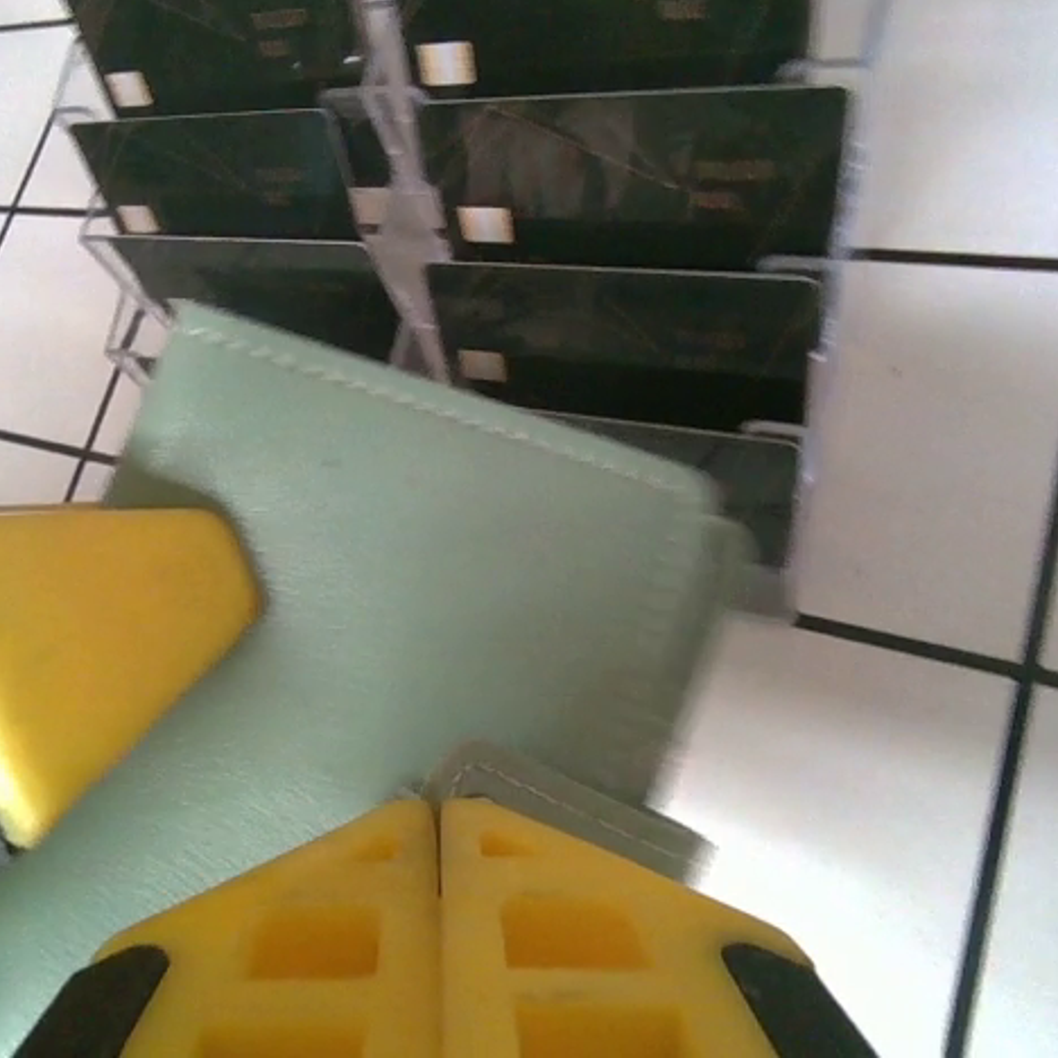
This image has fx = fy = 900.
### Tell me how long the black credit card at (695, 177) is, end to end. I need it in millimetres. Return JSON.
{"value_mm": 82}

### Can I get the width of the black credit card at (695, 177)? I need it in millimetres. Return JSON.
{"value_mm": 34}

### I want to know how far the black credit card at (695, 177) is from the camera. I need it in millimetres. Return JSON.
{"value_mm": 172}

